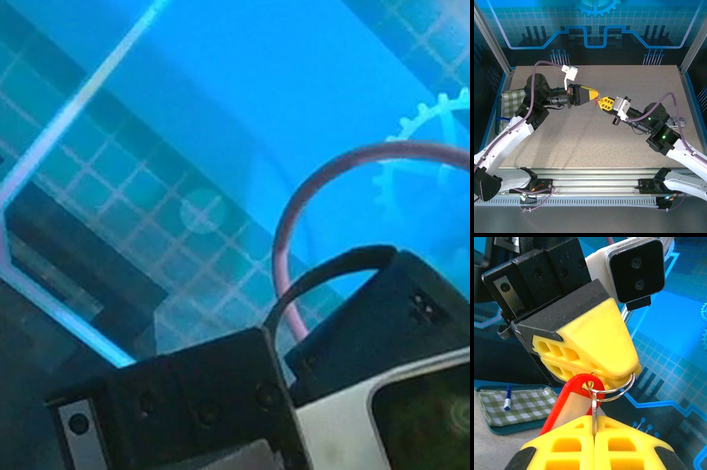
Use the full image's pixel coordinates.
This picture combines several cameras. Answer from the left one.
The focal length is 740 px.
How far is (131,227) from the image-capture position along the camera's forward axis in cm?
70.1

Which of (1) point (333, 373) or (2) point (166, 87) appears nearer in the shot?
(1) point (333, 373)

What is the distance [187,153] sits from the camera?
687 millimetres

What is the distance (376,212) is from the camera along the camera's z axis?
72.1 centimetres

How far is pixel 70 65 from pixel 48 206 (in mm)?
130

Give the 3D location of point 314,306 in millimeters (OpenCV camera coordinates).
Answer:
(77, 72, 741)

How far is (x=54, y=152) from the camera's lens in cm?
67.4

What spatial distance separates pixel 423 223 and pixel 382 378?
582 mm

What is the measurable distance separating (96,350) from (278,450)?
585 mm

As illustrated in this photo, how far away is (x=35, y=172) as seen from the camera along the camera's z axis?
26.69 inches

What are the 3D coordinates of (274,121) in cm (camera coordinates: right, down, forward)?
(3.4, -10.1, 68.7)

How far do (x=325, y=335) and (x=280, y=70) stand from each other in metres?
0.459

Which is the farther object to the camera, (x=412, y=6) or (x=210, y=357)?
(x=412, y=6)

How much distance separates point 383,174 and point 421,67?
9.8 centimetres

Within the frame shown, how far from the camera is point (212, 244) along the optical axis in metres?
0.714

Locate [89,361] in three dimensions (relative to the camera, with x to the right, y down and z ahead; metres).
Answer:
(-0.149, 0.129, 0.734)

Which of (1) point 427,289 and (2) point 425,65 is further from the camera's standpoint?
(2) point 425,65

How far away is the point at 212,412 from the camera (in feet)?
0.579

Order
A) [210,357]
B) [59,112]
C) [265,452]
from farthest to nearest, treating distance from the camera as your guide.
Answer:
[59,112], [210,357], [265,452]

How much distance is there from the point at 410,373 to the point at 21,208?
0.578 m

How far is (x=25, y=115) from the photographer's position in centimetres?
66.3

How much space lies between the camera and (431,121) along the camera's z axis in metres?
0.702

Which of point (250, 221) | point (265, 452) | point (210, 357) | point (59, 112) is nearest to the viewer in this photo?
point (265, 452)
